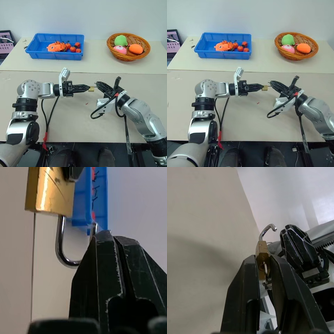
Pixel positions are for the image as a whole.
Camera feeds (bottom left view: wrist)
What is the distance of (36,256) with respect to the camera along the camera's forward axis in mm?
366

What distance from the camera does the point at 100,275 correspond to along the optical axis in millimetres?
64

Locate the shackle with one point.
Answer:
(65, 253)

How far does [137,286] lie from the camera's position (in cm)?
6.2

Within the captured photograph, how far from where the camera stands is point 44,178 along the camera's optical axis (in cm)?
9.0

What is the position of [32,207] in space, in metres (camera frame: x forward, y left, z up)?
(0.087, 0.020, 0.017)

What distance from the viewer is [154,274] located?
0.067 meters

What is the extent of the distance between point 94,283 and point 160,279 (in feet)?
0.064

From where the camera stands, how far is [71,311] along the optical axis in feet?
0.205

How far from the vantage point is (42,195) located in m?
0.089

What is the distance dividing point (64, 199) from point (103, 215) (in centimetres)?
54.7

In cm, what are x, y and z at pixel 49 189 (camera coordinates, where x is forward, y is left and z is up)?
(9.2, 1.4, 2.5)

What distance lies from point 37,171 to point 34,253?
0.278 m

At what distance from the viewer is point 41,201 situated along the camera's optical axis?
8.9 centimetres
